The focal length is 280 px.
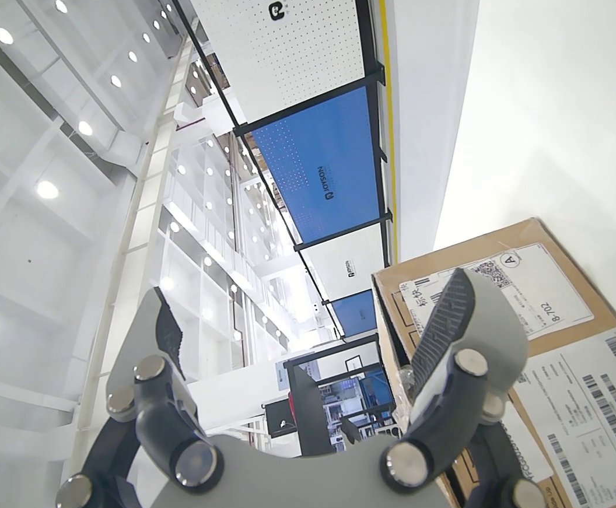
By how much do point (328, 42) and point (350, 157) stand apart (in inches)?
36.38

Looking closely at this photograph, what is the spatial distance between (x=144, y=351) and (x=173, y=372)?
14 millimetres

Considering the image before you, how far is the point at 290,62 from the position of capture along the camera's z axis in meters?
1.934

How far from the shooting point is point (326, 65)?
1984 mm

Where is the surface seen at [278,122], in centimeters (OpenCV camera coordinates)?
(-24.5, -101.5, 222.6)

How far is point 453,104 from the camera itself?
1.344 metres

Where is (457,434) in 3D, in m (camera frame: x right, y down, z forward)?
(0.033, 0.041, 0.060)

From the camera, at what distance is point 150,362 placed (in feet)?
0.264

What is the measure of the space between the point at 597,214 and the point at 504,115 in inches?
5.08

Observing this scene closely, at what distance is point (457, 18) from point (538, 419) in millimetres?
1481

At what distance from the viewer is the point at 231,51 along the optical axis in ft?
5.993

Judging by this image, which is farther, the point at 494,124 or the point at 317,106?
the point at 317,106

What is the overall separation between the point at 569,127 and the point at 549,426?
21.1 cm

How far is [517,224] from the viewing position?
248 mm

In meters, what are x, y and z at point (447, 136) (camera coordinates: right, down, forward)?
(0.764, -0.637, 1.512)

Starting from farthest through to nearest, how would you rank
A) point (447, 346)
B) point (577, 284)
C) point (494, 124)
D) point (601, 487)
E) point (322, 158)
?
point (322, 158) → point (494, 124) → point (577, 284) → point (601, 487) → point (447, 346)

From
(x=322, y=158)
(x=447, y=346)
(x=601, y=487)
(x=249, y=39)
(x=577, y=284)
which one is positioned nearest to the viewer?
(x=447, y=346)

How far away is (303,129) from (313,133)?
0.318 ft

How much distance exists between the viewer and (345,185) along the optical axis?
2758 millimetres

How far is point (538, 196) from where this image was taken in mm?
242

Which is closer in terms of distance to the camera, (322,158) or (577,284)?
(577,284)

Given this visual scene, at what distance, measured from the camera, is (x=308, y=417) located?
906 mm

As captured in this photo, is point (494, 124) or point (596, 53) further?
point (494, 124)
